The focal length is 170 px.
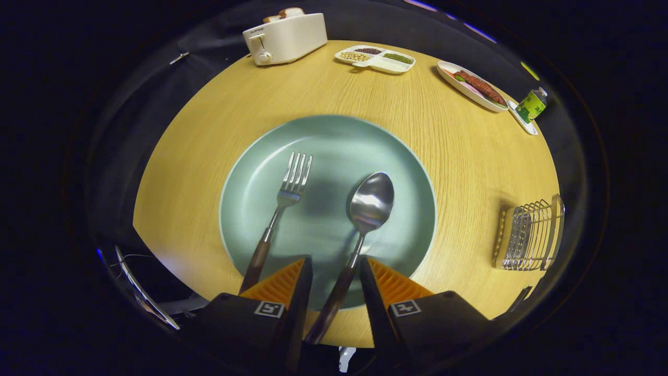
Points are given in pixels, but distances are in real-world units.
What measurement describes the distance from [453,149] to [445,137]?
2.1 cm

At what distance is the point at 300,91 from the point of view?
22.0cm

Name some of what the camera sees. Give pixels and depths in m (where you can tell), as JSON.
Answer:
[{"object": "spoon", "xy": [365, 209], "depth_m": 0.152}, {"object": "green plate", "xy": [250, 172], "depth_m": 0.162}, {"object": "wire holder", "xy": [530, 232]}, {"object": "fork", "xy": [284, 201], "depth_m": 0.160}]

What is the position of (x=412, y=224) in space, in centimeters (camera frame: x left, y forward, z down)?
(-6.9, 14.7, 3.1)

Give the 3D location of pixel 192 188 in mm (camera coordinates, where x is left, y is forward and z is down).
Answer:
(208, 179, -11)

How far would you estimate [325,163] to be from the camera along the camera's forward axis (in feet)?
0.563

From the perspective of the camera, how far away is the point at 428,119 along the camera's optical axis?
19.5cm

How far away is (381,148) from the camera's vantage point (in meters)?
0.167

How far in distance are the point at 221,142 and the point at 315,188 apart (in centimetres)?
17.3

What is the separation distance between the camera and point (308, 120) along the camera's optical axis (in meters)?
0.161

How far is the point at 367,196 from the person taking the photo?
0.505ft

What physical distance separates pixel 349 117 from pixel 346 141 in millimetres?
31

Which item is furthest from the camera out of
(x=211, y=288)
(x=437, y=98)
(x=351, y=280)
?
(x=437, y=98)

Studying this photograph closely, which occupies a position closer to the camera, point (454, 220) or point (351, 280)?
point (351, 280)

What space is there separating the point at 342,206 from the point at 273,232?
0.241 feet

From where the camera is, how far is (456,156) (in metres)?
0.176

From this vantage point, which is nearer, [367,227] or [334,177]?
[367,227]

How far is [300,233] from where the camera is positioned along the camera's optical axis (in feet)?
0.506
